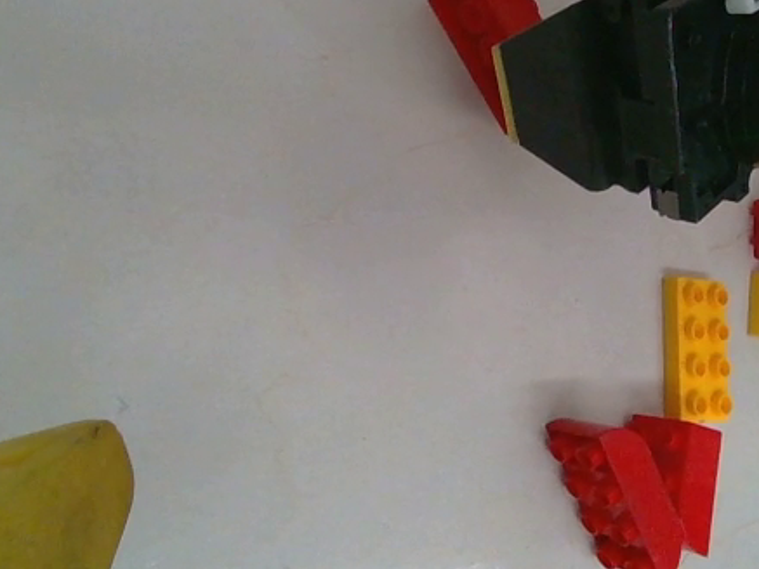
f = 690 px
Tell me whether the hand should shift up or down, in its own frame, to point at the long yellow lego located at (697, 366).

down

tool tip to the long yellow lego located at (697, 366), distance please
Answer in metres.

0.232

